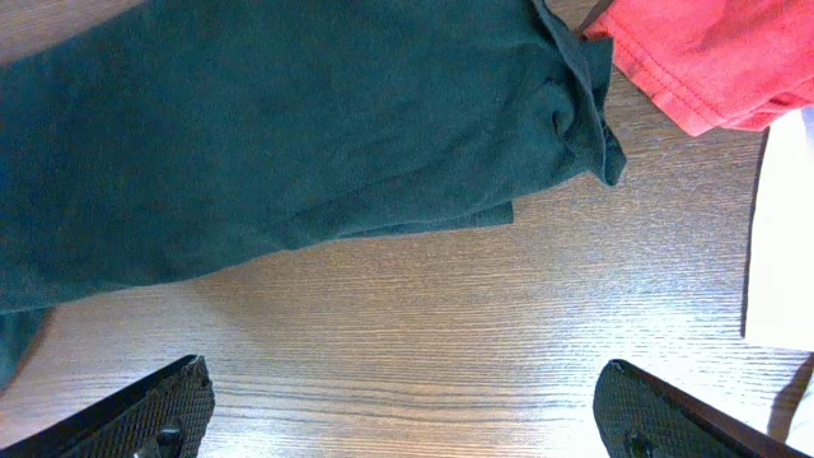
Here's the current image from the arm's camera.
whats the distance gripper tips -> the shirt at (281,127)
8.5 inches, roughly.
